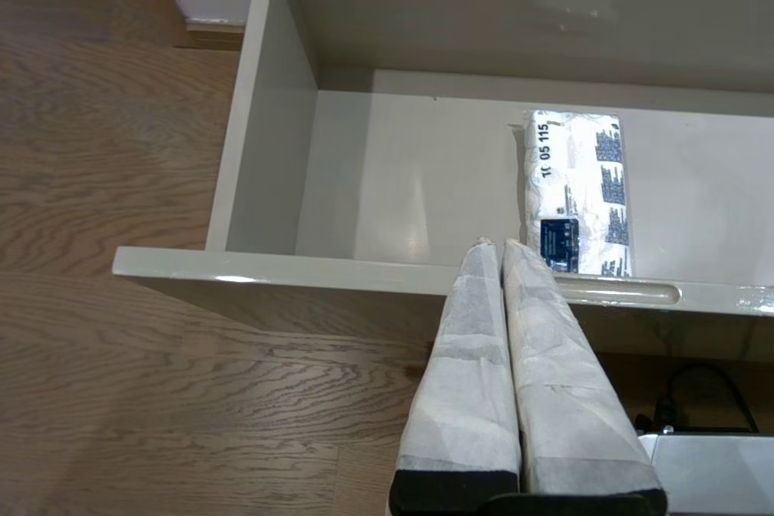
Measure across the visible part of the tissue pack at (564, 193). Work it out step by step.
Real size ≈ 10.1 cm
Edge pixels: (525, 195), (626, 191)
Size in pixels = sqrt((626 - 525)^2 + (195 - 191)^2) = 101 px
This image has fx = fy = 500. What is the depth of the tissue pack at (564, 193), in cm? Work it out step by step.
Depth = focal length * real size / size in pixels = 500 * 10.1 / 101 = 50.0 cm
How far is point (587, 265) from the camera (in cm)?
47.9
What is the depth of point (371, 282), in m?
0.298
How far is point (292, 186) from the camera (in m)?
0.497
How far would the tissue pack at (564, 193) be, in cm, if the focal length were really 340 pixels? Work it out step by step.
Depth = focal length * real size / size in pixels = 340 * 10.1 / 101 = 34.0 cm
